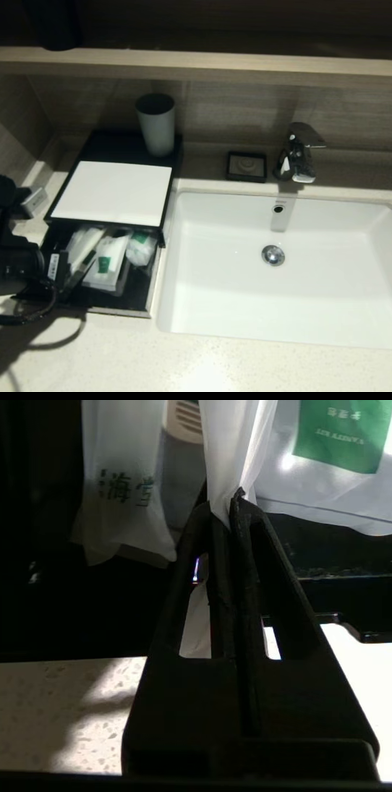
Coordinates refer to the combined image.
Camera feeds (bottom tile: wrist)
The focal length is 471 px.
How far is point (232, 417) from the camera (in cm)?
13.4
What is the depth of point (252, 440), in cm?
13.7
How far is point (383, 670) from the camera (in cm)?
23.3
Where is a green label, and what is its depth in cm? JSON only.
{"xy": [346, 422], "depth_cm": 15.7}
